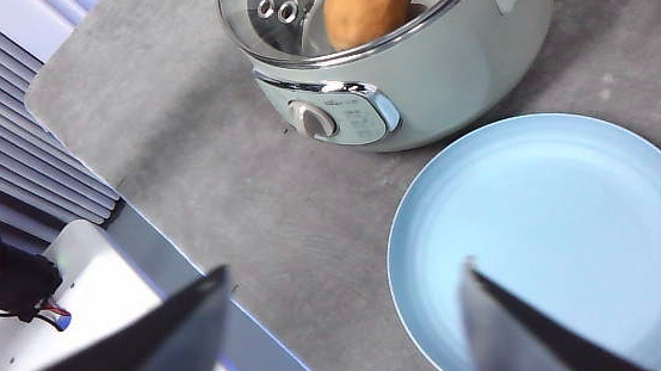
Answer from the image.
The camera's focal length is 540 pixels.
> quick check: the plate at column 553, row 248 left or right of the tool tip
Right
